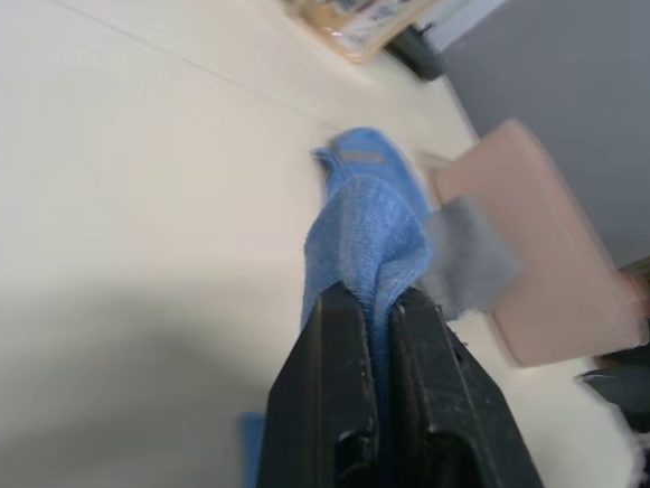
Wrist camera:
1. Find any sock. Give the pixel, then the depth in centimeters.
<365, 234>, 8.6 cm
